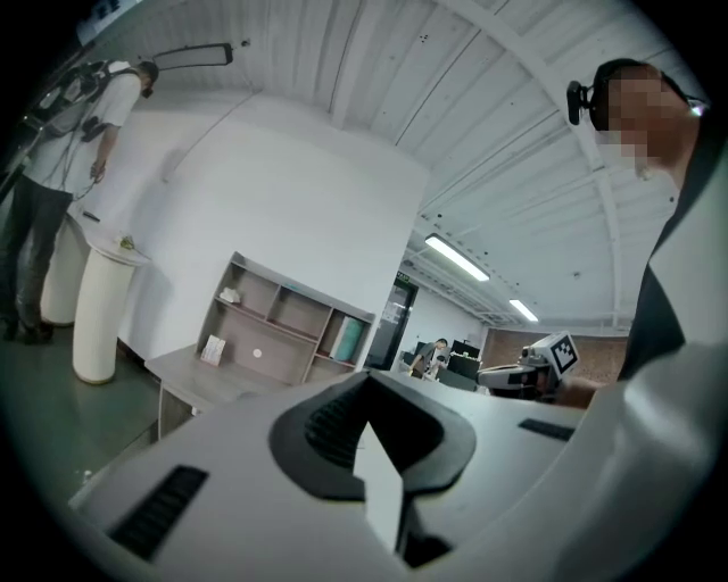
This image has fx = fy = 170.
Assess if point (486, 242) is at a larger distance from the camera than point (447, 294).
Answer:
No
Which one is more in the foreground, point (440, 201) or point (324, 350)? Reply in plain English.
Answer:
Point (324, 350) is closer.
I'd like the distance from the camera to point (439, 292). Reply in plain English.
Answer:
Close to 4.24 meters.
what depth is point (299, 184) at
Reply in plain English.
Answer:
It's roughly 1.05 meters from the lens.
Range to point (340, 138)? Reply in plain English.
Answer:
Close to 1.19 meters.
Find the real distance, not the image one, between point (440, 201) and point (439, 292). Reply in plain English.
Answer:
My estimate is 2.80 meters.
